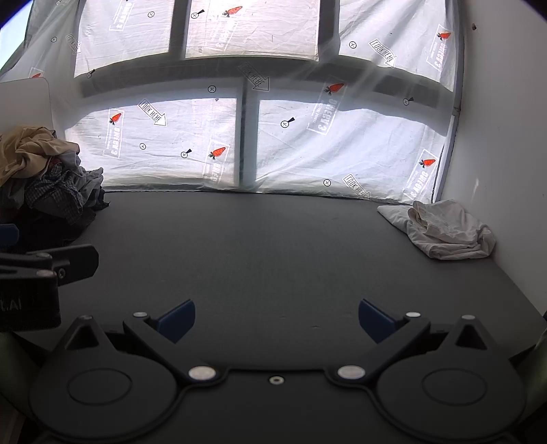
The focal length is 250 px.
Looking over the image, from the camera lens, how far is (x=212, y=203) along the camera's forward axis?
0.857 metres

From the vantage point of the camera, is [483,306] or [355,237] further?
[355,237]

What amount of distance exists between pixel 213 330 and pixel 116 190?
2.905 feet

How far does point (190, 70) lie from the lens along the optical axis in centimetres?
72.7

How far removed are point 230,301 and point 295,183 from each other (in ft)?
2.065

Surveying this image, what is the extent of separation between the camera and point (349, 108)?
80.7cm

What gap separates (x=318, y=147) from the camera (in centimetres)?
89.4

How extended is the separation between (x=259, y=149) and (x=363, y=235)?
480mm

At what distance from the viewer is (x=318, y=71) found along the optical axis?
0.741 meters

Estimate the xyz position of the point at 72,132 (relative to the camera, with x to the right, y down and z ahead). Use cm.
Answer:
(-88.9, -45.2, 75.8)

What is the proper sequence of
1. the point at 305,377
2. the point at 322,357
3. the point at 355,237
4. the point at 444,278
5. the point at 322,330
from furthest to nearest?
the point at 355,237 → the point at 444,278 → the point at 322,330 → the point at 322,357 → the point at 305,377

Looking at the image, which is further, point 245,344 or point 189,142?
point 189,142

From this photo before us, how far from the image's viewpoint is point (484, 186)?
689 mm

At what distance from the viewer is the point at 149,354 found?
0.064 metres

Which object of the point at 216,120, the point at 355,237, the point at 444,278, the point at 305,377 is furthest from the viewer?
the point at 216,120

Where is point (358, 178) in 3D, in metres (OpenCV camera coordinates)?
(0.323, -0.236, 0.976)

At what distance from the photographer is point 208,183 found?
0.965 metres

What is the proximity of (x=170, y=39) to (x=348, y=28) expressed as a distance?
0.647m

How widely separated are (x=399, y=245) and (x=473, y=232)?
31.5 cm

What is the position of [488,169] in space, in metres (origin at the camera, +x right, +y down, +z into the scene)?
(0.756, -0.244, 0.660)

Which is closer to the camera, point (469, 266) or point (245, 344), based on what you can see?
point (245, 344)

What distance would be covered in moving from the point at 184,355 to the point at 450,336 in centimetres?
8.3

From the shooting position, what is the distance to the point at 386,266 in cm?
58.8
